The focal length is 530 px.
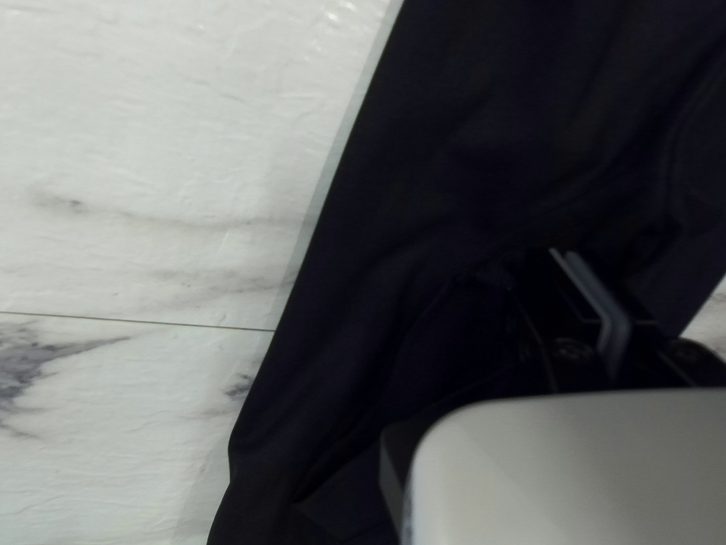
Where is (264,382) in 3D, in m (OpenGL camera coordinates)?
(-0.038, -0.043, -0.206)

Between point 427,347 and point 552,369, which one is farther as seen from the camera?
point 427,347

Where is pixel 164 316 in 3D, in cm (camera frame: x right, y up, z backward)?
(-7.0, -1.5, -18.4)

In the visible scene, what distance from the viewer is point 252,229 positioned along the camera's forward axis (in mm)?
179

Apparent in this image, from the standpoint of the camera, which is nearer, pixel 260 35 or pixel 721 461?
pixel 721 461

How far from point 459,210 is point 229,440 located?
0.135 metres

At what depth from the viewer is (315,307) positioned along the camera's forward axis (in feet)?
0.639

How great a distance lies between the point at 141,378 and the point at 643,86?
0.213 m

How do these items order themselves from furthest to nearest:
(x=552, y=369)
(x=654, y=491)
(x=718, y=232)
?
(x=718, y=232), (x=552, y=369), (x=654, y=491)

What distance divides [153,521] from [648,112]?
266 millimetres

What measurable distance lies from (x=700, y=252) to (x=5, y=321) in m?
0.283

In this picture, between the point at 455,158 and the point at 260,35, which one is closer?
the point at 260,35

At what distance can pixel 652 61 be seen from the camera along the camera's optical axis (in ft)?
0.637

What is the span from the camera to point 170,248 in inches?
6.79

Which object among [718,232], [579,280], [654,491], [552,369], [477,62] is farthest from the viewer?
[718,232]

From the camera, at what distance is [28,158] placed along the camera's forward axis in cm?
14.4

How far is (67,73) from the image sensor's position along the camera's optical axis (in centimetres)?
13.7

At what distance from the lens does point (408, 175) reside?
0.182 m

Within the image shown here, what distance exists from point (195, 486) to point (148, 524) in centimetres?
2.8

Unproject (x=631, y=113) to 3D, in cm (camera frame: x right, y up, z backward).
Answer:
(10.0, 5.9, -20.2)

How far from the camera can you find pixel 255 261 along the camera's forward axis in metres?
0.186

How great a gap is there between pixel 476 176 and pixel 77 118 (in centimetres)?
12.7

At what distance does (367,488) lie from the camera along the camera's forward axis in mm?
245
